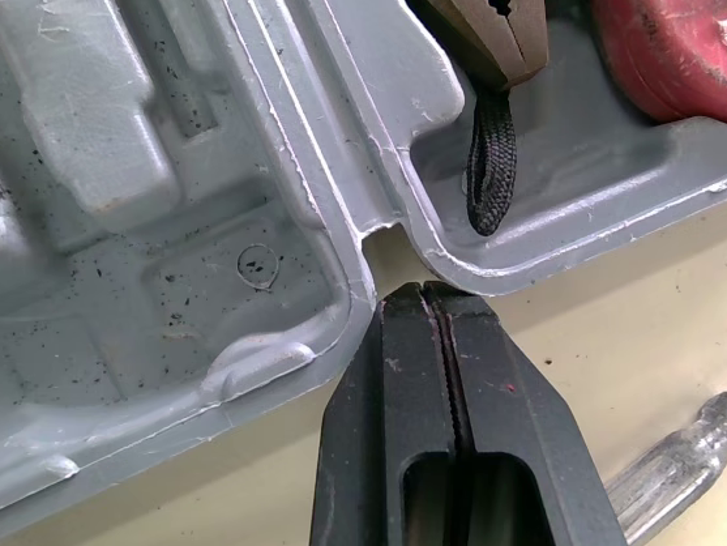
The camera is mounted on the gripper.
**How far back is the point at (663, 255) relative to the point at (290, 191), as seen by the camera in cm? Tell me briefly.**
Looks like 2.0 centimetres.

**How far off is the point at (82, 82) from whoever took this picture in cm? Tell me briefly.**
Estimated at 8.6 centimetres.

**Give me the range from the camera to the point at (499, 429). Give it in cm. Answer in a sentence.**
I'd estimate 6.1 centimetres.

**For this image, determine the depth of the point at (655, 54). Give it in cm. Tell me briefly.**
8.8 centimetres.

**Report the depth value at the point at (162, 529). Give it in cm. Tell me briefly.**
Estimated at 10.3 centimetres.

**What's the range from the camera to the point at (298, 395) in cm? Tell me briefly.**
8.5 centimetres or so.

